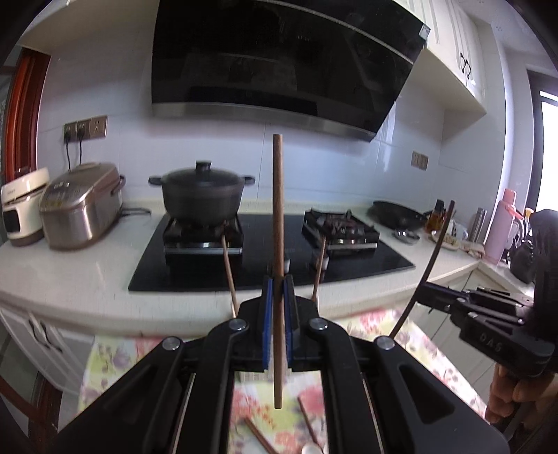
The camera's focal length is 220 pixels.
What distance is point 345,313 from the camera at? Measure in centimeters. Approx. 44.1 centimeters.
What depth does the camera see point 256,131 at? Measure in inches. Approx. 31.3 inches.
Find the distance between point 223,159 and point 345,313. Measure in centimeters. Approx. 70.2 centimeters.
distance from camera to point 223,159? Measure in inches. Approx. 31.8 inches.
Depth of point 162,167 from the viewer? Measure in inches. Approx. 29.4 inches.
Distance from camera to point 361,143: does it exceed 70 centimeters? Yes.
